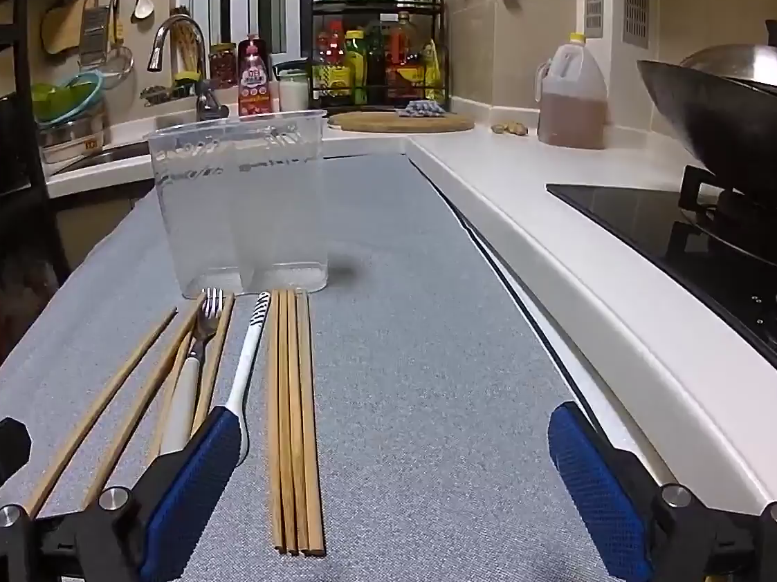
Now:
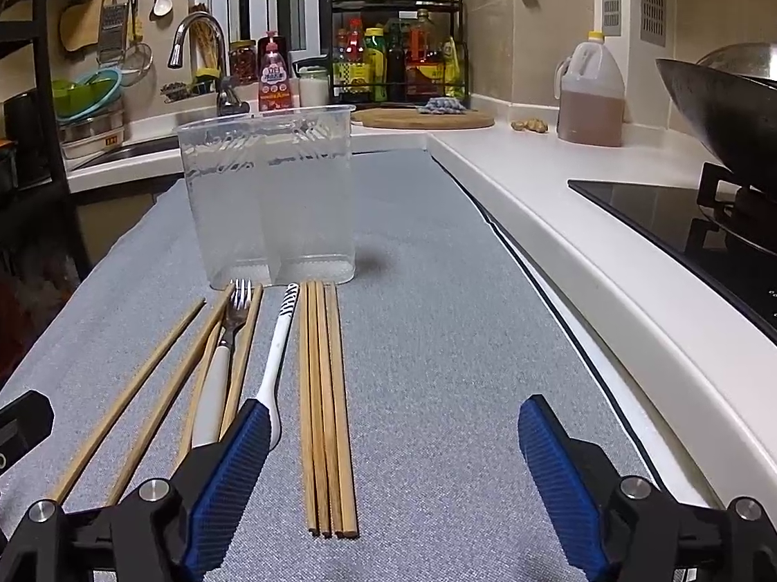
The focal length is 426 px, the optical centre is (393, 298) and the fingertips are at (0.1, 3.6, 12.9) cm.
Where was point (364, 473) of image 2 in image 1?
[332, 490]
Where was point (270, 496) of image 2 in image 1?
[237, 512]
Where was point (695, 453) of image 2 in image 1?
[671, 463]
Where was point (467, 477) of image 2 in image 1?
[437, 494]
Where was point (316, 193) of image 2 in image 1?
[286, 200]
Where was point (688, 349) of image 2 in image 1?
[666, 360]
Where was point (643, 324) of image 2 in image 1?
[619, 334]
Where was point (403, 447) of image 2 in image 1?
[371, 462]
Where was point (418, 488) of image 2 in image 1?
[387, 504]
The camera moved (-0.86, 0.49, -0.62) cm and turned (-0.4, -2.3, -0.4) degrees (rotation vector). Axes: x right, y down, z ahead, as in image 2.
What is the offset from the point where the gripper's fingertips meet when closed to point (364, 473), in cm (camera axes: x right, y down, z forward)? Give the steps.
In image 1: (332, 490)
Lens distortion: too large to triangulate
Estimated depth ≈ 20.5 cm
Right of the camera ≈ -1.5 cm
Down from the camera ≈ 9.0 cm
From the fingertips = (right, down, depth) − fingertips = (-1.5, 9.0, 20.5) − (0.1, 3.6, 12.9) = (-1.6, 5.4, 7.6) cm
Between the fingers? no
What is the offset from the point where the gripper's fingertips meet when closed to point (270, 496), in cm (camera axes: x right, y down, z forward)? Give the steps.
In image 1: (237, 512)
Lens distortion: too large to triangulate
Estimated depth ≈ 19.1 cm
Right of the camera ≈ -6.2 cm
Down from the camera ≈ 10.0 cm
From the fingertips = (right, down, depth) − fingertips = (-6.2, 10.0, 19.1) − (0.1, 3.6, 12.9) = (-6.3, 6.4, 6.2) cm
Between the fingers? no
